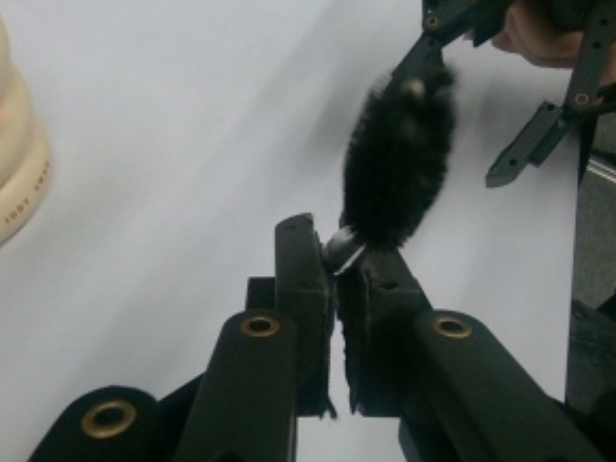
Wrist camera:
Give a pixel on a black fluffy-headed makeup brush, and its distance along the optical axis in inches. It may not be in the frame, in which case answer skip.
x=395, y=160, 3.1 inches
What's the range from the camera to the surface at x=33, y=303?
8.0 inches
